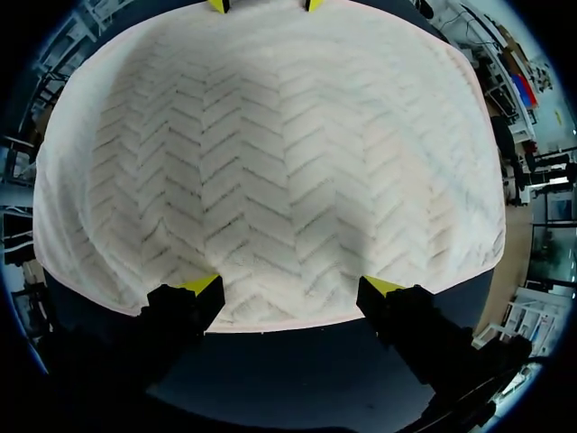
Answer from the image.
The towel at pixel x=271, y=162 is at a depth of 11.4cm.
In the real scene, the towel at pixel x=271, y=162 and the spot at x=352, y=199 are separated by 5.6cm, point to point.
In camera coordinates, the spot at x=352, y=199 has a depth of 11.6cm.
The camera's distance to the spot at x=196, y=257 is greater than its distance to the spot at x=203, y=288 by 2.7cm.
